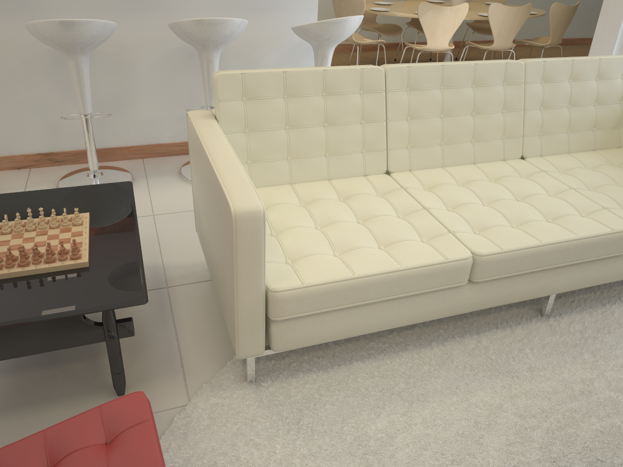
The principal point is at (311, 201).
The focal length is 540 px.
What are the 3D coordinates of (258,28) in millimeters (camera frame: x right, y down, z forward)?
(-355, -1153, 3590)

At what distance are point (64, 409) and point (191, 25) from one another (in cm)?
200

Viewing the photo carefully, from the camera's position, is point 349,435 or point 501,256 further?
point 501,256

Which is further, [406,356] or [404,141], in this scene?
[404,141]

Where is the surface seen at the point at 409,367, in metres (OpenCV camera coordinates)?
(0.37, 0.63, 2.05)

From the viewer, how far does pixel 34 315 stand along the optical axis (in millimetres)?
1598

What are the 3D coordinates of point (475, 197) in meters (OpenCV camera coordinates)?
(0.73, -0.02, 2.40)

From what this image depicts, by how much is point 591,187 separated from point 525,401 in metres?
1.17

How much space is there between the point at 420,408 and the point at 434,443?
0.47ft

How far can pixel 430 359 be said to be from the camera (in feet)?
6.87

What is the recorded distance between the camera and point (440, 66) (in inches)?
101

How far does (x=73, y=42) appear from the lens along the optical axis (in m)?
2.79

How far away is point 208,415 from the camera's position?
181cm

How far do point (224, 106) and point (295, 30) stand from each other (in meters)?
1.24

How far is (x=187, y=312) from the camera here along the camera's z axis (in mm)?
2284

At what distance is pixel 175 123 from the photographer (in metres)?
3.69

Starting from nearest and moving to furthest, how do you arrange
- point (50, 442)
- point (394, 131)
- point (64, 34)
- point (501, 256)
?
point (50, 442) < point (501, 256) < point (394, 131) < point (64, 34)

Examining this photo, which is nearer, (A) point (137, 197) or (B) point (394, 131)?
(B) point (394, 131)

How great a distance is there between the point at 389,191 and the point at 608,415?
3.86ft

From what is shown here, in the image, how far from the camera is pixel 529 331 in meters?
2.26

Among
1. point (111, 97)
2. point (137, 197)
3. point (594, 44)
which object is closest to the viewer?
point (137, 197)

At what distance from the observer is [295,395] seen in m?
1.90

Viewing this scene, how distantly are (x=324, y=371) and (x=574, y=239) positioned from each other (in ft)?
3.61
